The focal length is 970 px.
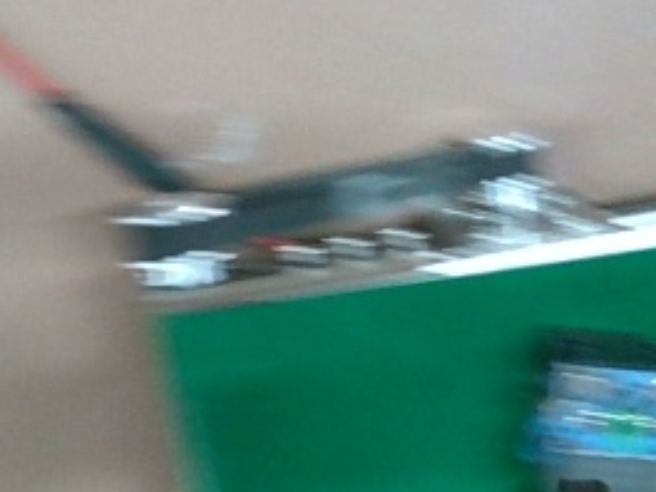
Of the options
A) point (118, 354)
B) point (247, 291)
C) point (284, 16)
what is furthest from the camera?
point (118, 354)

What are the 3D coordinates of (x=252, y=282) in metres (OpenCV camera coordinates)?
(-0.021, 0.009, 0.267)

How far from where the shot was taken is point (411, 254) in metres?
0.272

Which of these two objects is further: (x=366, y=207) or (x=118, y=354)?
(x=118, y=354)

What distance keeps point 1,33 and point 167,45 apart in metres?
0.054

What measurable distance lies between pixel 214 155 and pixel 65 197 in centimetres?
5.2

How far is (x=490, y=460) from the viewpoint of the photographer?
28.1cm

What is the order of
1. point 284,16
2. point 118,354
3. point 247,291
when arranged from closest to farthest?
point 247,291
point 284,16
point 118,354

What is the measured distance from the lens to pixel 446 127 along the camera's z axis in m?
0.324

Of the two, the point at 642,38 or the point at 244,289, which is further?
the point at 642,38

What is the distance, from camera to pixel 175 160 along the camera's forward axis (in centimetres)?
32.1

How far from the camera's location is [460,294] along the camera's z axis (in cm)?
26.8

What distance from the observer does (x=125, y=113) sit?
1.039ft

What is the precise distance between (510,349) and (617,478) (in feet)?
0.158

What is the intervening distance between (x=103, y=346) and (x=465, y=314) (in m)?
0.136

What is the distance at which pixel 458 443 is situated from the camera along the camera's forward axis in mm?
279

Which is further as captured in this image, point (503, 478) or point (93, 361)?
point (93, 361)

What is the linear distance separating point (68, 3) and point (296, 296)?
0.411 ft

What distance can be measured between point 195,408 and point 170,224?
0.173 feet

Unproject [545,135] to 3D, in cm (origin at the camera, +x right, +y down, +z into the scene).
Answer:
(7.4, -3.8, 32.7)

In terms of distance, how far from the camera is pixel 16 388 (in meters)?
0.341

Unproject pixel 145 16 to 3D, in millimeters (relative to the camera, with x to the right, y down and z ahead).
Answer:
(-60, -75, 308)

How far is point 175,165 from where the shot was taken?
0.322 m
